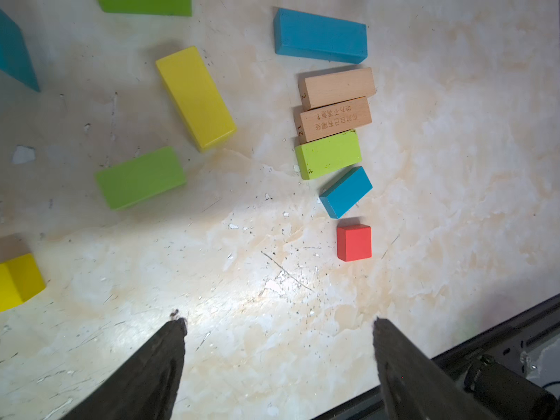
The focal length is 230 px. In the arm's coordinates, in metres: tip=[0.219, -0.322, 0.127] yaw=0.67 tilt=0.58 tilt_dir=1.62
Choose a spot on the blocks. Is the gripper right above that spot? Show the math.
Blocks: at (328, 156)
Spot straight below the gripper: (227, 263)
Gap right in the image ≈ 0.089 m
Gap up in the image ≈ 0.089 m
Image right, in the arm's axes = (cos(yaw), sin(yaw)) = (cos(0.67), sin(0.67)) = (0.784, 0.621)
Image up, in the arm's axes = (-sin(yaw), cos(yaw)) = (-0.621, 0.784)
Move = gap right × image right + gap up × image up = 0.089 × (0.784, 0.621) + 0.089 × (-0.621, 0.784) = (0.015, 0.125) m
New position = tip + move = (0.219, -0.322) + (0.015, 0.125) = (0.234, -0.197) m
Distance to move = √(0.015² + 0.125²) = 0.126 m
Lined up (within 0.02 m)? 0.126 ≥ 0.02, so no
